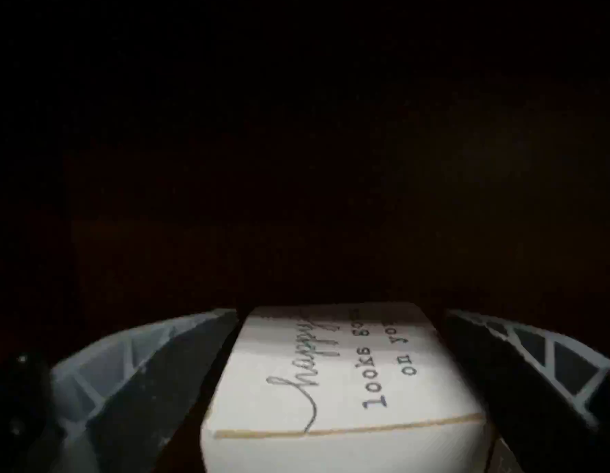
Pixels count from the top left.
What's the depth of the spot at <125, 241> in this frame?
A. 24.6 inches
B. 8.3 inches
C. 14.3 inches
C
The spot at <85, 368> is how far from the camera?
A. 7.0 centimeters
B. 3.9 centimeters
A
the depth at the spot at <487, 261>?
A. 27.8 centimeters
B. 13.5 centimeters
A
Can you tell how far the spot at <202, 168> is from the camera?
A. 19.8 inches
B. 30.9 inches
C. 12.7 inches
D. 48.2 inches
C
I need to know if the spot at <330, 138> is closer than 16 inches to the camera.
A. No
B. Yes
B
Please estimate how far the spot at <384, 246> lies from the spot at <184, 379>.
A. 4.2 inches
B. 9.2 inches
B
